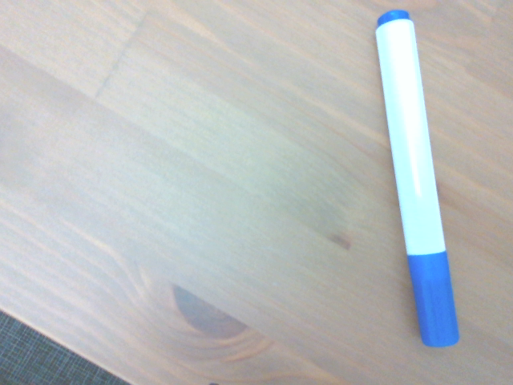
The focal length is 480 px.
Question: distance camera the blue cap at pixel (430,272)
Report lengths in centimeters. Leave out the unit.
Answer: 18.8

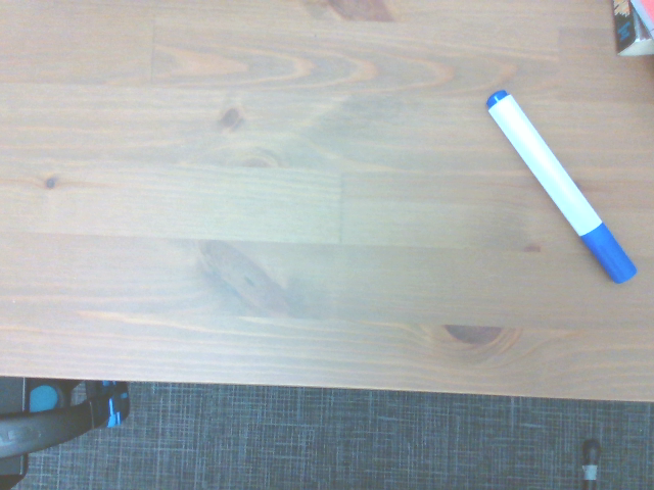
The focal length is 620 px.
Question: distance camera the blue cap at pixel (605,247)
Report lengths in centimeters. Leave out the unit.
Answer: 35.5

